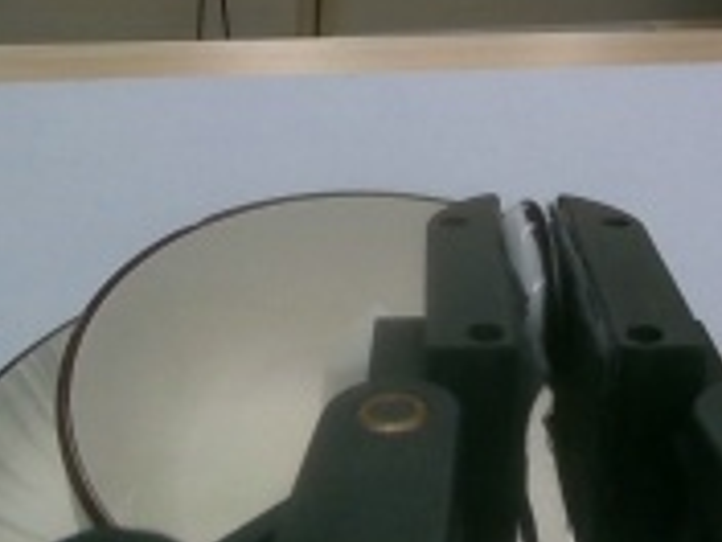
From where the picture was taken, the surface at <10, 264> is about 11.7 inches away.
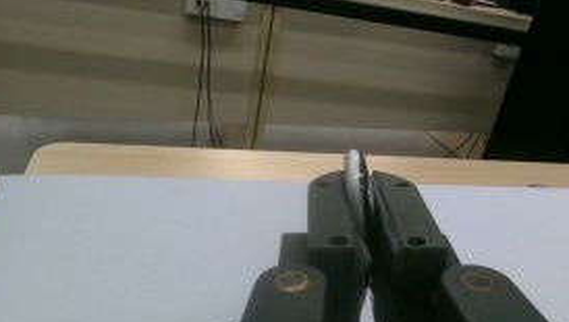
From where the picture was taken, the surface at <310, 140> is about 64.6 inches away.
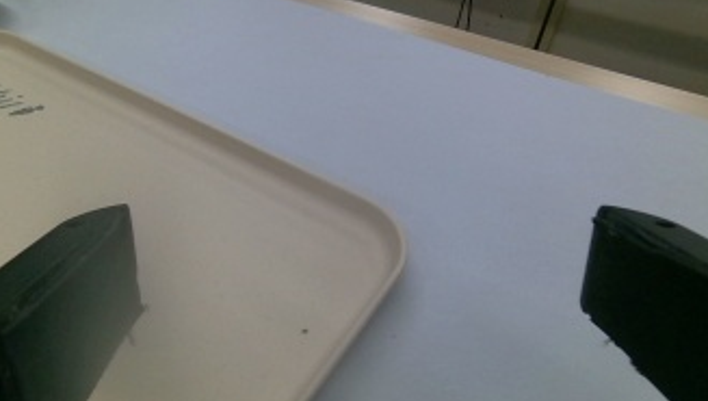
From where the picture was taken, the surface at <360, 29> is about 16.5 inches away.
